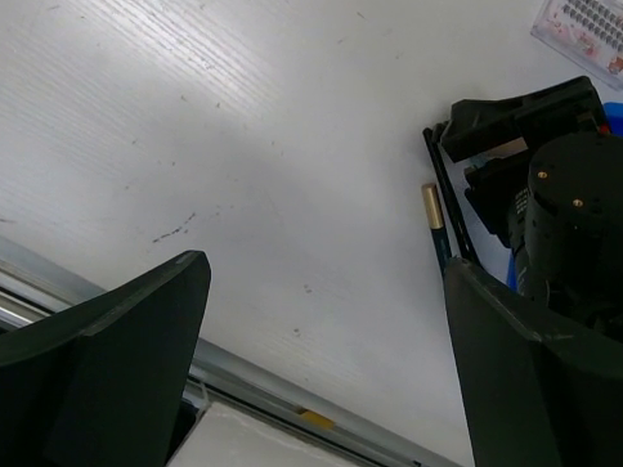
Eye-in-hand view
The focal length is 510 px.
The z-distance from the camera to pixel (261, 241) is 0.430 m.
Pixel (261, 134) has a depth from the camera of 0.405 m.
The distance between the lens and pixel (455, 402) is 0.521 m.
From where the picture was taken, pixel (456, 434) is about 0.533 m away.
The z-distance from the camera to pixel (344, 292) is 0.459 m.
